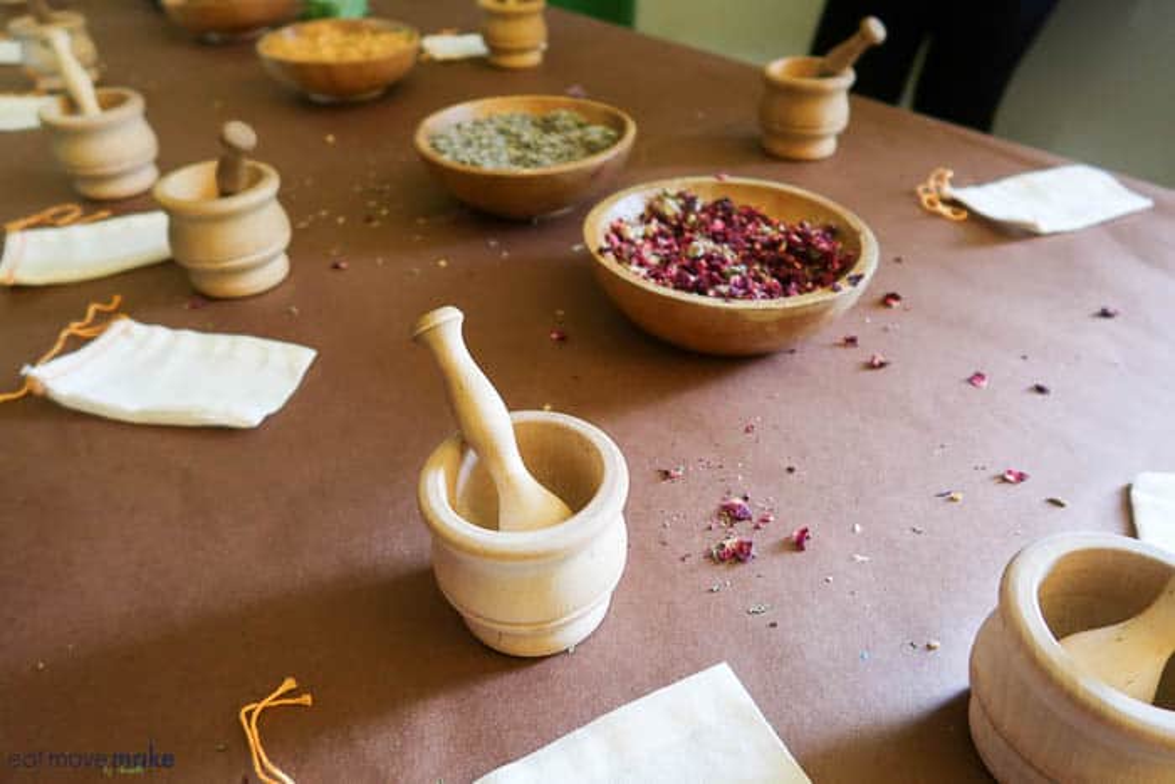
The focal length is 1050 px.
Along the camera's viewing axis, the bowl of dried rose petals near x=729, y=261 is 543 millimetres out.
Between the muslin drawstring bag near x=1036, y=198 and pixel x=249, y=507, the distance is 507 millimetres.
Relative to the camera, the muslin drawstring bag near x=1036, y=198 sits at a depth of 663 millimetres.
